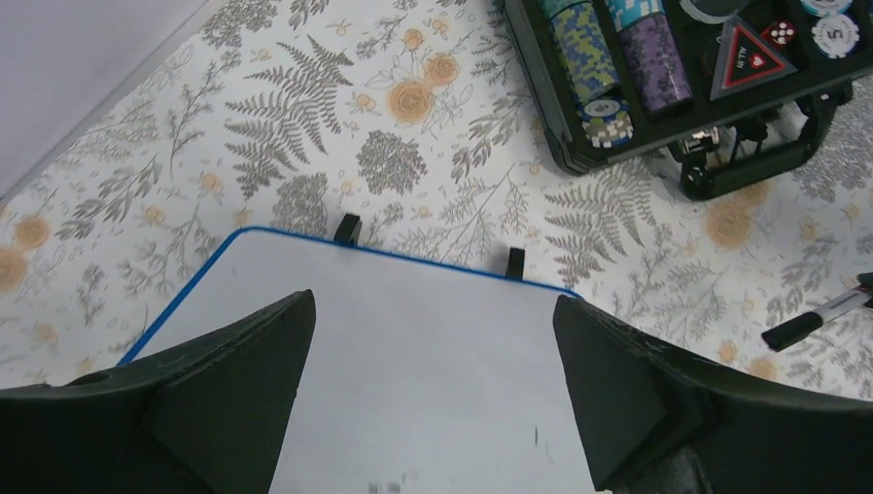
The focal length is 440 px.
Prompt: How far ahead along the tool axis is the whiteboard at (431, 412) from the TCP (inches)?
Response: about 2.4 in

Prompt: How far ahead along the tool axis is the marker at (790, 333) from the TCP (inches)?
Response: about 1.7 in

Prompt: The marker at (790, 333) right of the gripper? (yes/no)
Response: yes

